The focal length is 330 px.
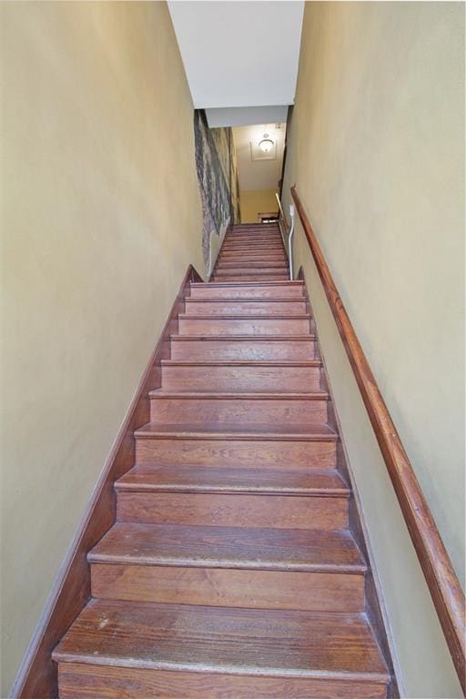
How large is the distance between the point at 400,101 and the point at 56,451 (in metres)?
1.38

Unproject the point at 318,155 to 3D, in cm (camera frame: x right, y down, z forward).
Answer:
(53, -121, 208)

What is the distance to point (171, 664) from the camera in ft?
3.05

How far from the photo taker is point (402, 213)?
2.83 ft

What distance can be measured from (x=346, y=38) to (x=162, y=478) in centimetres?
201

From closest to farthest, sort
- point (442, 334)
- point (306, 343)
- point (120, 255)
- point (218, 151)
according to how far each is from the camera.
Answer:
point (442, 334) → point (120, 255) → point (306, 343) → point (218, 151)

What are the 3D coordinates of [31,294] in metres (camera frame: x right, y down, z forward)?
(-0.56, -0.15, 0.92)

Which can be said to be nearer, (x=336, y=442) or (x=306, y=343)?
(x=336, y=442)

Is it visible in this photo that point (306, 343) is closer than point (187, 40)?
Yes

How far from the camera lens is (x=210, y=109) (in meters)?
3.83

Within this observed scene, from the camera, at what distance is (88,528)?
1.18 metres

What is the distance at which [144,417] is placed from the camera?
1758 mm

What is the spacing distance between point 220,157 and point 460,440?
5.54 m

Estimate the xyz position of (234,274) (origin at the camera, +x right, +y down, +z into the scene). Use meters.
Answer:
(0.02, -0.99, 4.37)

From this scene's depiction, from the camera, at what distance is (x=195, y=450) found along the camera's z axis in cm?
160

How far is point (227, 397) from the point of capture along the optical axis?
183 centimetres

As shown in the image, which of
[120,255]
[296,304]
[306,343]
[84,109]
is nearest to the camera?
[84,109]

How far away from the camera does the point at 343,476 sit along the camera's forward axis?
55.6 inches

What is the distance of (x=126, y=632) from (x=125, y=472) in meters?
0.58

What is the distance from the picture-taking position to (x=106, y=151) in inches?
56.2

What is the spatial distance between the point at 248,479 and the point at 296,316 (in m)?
1.33

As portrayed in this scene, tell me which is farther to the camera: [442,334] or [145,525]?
[145,525]

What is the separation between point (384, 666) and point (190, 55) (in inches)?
154
